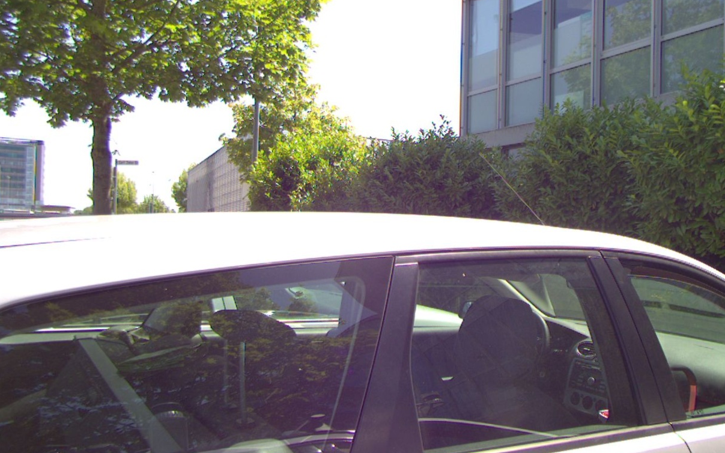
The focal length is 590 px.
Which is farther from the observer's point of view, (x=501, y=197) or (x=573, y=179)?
(x=501, y=197)

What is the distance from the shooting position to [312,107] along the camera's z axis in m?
18.9

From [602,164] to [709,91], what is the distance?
153 cm

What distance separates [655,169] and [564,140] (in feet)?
7.16

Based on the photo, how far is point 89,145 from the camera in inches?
358

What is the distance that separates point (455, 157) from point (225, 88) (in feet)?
13.1

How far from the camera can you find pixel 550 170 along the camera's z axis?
7.17m

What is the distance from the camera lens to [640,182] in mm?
5732

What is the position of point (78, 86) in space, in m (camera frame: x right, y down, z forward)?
(-4.88, -2.31, 10.33)

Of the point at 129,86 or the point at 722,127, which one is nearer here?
the point at 722,127

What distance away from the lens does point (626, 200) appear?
19.9 feet

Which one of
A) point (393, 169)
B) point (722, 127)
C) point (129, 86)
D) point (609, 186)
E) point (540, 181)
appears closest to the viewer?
point (722, 127)

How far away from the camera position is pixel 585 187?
22.8 ft

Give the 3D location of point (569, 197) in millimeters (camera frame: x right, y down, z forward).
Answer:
(2529, -339, 7161)

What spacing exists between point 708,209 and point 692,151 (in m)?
0.53

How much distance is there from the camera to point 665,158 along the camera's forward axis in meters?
5.36

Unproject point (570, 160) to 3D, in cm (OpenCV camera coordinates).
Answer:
(254, -77, 715)

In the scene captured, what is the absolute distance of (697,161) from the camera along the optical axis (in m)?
5.11

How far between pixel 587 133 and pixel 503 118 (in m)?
6.23

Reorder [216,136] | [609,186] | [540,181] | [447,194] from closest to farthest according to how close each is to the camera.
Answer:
[609,186]
[540,181]
[447,194]
[216,136]

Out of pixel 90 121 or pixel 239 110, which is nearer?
pixel 90 121

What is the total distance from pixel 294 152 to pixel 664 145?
351 inches

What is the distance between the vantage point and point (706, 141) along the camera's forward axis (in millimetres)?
5198
